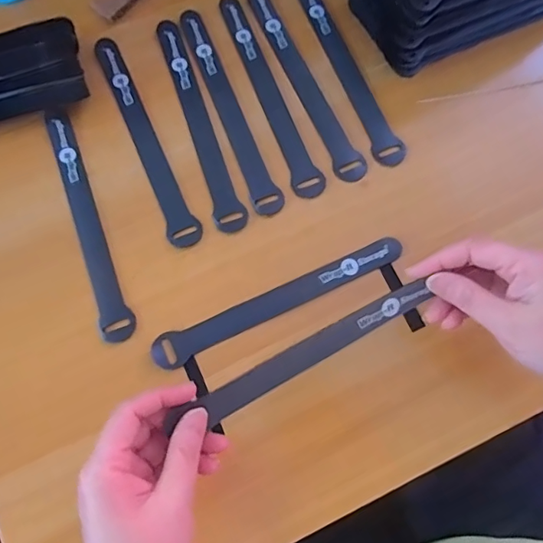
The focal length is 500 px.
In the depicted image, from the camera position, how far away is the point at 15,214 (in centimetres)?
42.5

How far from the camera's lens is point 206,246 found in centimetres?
38.4

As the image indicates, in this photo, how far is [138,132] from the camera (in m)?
0.413

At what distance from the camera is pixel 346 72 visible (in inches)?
16.67

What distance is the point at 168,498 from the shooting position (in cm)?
27.3

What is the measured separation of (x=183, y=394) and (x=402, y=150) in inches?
10.10

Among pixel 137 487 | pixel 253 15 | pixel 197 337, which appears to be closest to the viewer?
pixel 137 487

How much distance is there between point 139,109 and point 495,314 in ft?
1.054

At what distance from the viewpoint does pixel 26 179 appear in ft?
1.433

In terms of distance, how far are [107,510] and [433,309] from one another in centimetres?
22.2

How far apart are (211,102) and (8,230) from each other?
20.2 centimetres

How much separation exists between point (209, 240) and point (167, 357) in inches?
3.66

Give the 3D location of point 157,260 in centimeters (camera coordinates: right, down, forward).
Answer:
(-8.7, -0.8, 38.0)

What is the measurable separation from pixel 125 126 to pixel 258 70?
0.124 meters

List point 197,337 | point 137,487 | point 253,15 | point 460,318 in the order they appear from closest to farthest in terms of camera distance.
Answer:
1. point 137,487
2. point 460,318
3. point 197,337
4. point 253,15

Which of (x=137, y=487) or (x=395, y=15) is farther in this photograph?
(x=395, y=15)

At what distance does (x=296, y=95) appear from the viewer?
1.370 feet

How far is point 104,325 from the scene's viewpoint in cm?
36.8

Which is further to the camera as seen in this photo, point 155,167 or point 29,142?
point 29,142

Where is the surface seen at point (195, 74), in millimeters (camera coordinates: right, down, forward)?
(-66, -171, 427)

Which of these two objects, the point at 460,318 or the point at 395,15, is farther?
the point at 395,15

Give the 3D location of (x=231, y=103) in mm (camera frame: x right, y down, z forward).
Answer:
(-34, -142, 417)

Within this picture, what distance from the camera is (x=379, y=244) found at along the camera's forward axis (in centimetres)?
37.9
